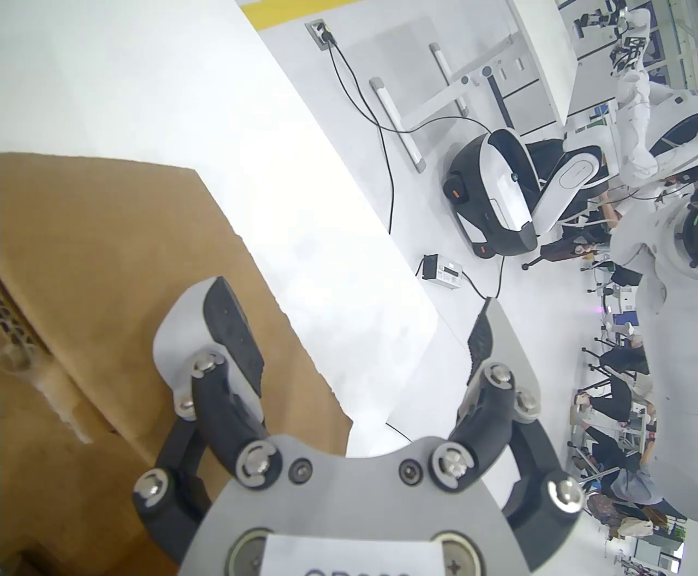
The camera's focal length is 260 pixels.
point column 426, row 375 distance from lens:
55.4in.
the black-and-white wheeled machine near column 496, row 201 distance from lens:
52.7in.
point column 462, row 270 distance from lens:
64.1in.
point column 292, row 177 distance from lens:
11.1in.
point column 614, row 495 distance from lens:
103.5in.
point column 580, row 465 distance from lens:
121.4in.
